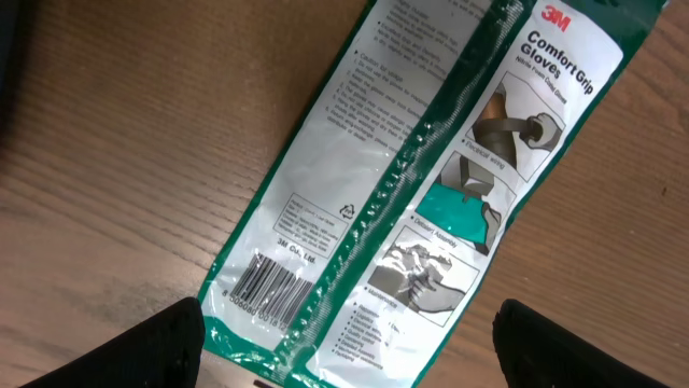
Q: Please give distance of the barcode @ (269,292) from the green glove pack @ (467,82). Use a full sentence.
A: The estimated distance from the green glove pack @ (467,82) to the barcode @ (269,292) is 0.153 metres.
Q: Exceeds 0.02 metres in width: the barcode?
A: yes
